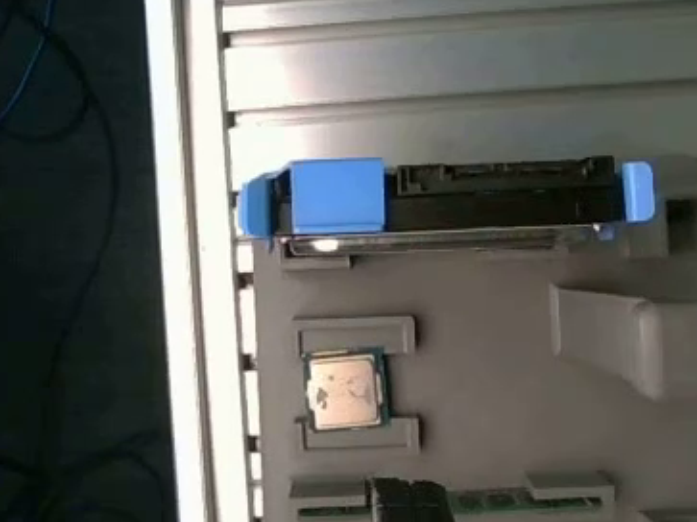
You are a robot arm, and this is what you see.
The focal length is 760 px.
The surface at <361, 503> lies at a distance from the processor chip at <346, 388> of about 51 mm.
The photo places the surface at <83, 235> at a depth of 1217 mm.
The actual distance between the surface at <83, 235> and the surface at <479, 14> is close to 981 mm.
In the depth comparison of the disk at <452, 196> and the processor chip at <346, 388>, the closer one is the disk.
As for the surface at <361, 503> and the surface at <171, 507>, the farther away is the surface at <171, 507>.
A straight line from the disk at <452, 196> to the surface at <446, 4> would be 190 mm long.
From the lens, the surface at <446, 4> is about 371 mm away.
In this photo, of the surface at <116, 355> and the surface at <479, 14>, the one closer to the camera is the surface at <479, 14>.
